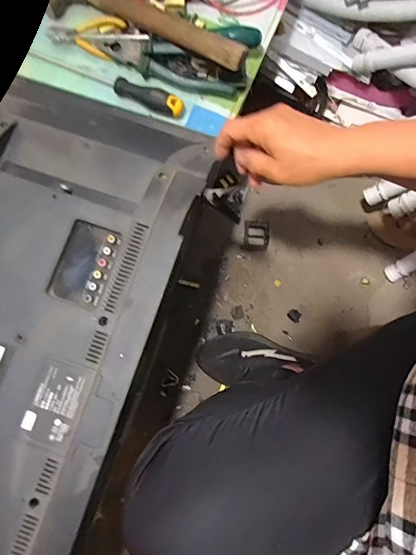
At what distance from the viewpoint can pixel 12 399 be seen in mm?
395

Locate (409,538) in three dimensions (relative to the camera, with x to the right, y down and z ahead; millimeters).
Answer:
(115, 149, 218)

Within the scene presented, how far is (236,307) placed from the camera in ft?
2.532

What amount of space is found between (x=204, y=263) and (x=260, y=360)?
0.752 ft

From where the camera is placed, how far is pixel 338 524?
306 mm

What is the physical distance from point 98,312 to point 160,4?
43.4 cm

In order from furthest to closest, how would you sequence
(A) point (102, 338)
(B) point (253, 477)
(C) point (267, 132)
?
(A) point (102, 338), (C) point (267, 132), (B) point (253, 477)

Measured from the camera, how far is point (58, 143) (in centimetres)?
46.0

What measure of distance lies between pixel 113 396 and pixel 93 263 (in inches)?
5.64

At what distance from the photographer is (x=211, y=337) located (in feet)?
2.479

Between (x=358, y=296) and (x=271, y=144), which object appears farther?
(x=358, y=296)

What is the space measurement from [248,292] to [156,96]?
41.4 centimetres

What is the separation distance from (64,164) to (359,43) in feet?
2.098

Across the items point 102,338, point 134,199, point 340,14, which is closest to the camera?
point 102,338

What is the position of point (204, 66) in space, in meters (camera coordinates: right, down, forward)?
(-0.004, -0.286, 0.522)

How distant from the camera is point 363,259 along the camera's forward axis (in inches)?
31.04

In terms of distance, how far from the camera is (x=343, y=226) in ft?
2.649

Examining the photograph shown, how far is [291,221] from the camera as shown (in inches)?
31.33

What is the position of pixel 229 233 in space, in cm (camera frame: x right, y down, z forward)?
(4.5, -9.2, 79.9)

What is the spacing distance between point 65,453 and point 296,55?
2.404 feet

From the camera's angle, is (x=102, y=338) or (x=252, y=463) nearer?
(x=252, y=463)

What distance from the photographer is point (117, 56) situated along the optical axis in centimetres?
52.0
